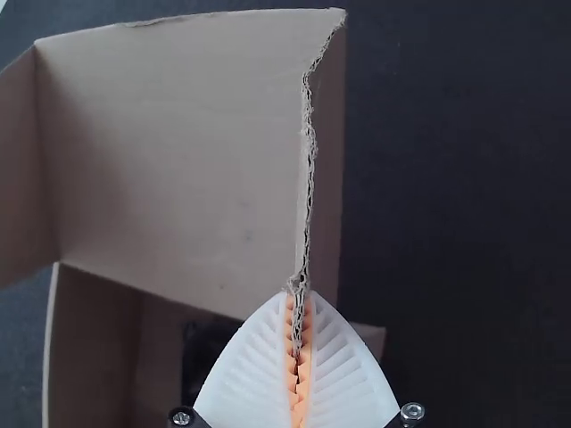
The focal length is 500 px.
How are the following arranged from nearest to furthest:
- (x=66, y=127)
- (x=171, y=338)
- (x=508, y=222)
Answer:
1. (x=66, y=127)
2. (x=508, y=222)
3. (x=171, y=338)

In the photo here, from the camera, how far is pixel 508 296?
26.8cm

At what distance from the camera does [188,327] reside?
1.053 feet

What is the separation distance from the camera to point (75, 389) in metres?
0.26

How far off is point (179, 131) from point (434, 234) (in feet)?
0.56

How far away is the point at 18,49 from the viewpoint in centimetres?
50.2

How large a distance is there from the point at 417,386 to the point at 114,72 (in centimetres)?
23.7

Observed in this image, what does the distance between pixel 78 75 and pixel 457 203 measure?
23.0cm

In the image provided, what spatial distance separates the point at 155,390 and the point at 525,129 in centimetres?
31.2

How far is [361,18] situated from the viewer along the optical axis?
0.35 meters

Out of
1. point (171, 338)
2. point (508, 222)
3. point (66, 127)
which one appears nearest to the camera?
point (66, 127)

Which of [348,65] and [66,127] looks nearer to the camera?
[66,127]

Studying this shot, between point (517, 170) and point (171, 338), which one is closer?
point (517, 170)

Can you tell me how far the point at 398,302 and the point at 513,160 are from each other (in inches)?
4.69

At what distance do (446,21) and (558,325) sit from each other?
231mm

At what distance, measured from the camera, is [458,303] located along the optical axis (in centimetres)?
27.7

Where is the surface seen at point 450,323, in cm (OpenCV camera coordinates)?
(9.4, 5.9, 27.6)

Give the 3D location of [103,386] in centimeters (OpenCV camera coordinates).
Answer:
(-12.6, 10.9, 29.2)

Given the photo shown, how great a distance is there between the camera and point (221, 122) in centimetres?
18.8

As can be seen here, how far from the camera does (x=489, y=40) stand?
1.020 ft

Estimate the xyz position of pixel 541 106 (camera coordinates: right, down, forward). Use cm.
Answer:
(17.1, -8.1, 28.8)

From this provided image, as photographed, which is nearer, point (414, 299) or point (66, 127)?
point (66, 127)

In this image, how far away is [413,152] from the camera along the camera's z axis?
0.31 metres
